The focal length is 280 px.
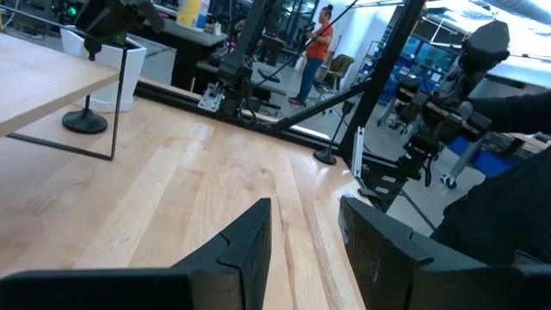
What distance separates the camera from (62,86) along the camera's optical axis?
0.280 metres

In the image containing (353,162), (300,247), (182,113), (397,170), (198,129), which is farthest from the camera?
(397,170)

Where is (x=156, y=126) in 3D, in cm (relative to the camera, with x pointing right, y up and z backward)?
(-26.6, 7.0, -61.0)

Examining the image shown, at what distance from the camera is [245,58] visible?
28.46 inches

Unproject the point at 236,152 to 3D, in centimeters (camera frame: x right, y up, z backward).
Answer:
(-9.3, 1.2, -62.9)

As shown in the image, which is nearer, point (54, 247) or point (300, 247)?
point (54, 247)

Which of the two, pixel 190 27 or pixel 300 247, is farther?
pixel 190 27

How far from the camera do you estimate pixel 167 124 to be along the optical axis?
24.94 inches

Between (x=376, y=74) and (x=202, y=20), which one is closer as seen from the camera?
(x=376, y=74)

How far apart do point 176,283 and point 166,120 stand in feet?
2.200

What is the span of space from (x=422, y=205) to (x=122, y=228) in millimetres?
3304

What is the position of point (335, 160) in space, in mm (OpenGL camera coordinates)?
(164, -7, -791)

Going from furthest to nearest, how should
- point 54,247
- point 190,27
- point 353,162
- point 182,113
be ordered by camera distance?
1. point 190,27
2. point 353,162
3. point 182,113
4. point 54,247

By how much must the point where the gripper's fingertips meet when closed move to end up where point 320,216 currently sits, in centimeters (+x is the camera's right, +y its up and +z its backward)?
(7.0, -8.9, -40.7)

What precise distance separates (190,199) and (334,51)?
14.565 feet

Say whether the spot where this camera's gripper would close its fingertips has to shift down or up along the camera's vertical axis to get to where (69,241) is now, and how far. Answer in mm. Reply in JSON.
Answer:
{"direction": "down", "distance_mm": 71}

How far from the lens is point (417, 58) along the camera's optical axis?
177.72 inches

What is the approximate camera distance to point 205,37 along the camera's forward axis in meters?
1.124

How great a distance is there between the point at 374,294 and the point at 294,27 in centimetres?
404.9

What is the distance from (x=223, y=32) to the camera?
4.548 ft

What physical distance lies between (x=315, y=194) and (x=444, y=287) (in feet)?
1.782

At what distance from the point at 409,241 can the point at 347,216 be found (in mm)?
30

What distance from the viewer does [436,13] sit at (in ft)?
13.943

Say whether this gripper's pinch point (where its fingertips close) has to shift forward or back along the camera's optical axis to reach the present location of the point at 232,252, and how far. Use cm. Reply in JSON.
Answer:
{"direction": "back", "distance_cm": 4.5}

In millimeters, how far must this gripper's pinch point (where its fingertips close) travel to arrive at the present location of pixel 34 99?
266

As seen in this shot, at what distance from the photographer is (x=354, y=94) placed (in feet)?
2.534

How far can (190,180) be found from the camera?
47.4 cm
